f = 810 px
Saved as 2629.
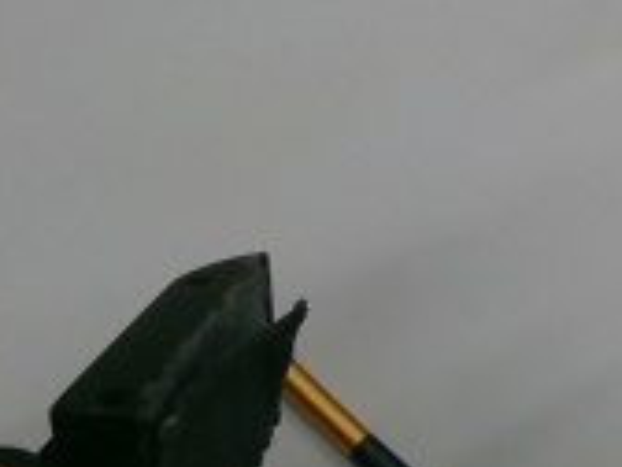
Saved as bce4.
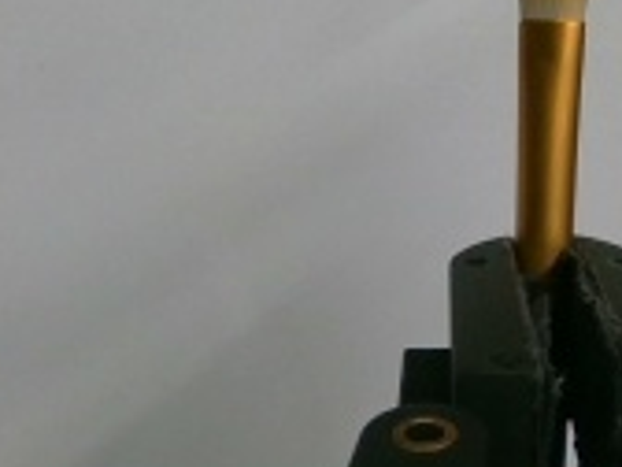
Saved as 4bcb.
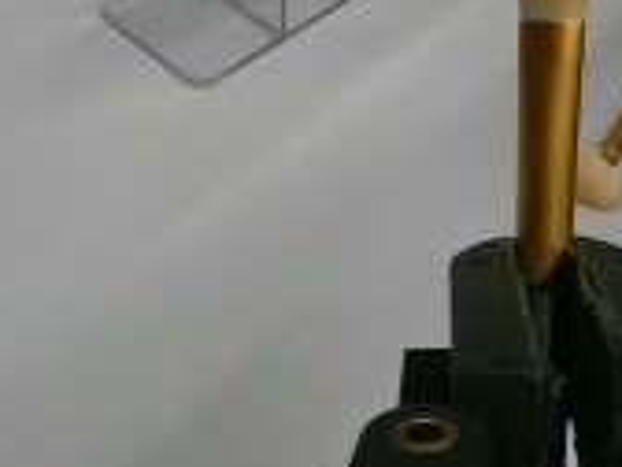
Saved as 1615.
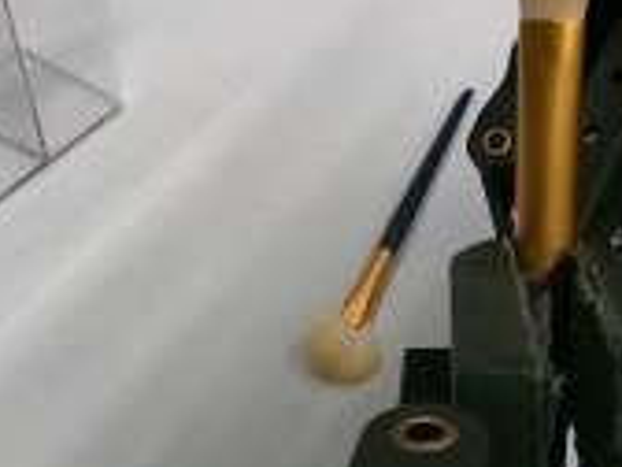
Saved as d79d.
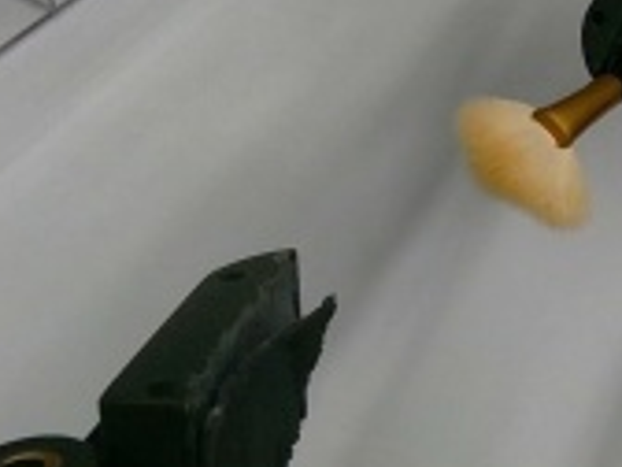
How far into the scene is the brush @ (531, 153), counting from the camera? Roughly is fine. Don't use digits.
thirteen centimetres
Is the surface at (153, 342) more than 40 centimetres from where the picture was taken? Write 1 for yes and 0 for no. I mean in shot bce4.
0
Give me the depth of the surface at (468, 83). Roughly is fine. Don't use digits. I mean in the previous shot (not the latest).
thirty-seven centimetres
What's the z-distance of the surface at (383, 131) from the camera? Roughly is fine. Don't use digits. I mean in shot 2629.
twenty-five centimetres
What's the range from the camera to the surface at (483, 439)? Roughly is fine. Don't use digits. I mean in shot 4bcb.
seven centimetres
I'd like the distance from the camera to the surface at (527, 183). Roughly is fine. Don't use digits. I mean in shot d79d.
thirteen centimetres
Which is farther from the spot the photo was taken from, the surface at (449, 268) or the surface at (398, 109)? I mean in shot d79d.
the surface at (398, 109)
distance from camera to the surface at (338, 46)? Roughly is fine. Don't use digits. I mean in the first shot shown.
twenty-seven centimetres
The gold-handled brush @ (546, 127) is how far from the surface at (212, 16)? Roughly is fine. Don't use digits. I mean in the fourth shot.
thirty-two centimetres
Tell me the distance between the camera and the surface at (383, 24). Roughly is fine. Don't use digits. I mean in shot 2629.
twenty-seven centimetres
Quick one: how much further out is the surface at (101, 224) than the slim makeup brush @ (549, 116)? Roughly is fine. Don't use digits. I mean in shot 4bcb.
twenty centimetres
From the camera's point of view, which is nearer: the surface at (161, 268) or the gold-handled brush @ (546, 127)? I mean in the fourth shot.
the gold-handled brush @ (546, 127)
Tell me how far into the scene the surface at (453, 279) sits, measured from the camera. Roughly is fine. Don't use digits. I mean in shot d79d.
twenty-six centimetres
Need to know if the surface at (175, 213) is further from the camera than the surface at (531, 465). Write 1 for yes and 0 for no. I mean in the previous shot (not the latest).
1
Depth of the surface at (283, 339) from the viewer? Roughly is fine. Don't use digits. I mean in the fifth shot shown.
nine centimetres
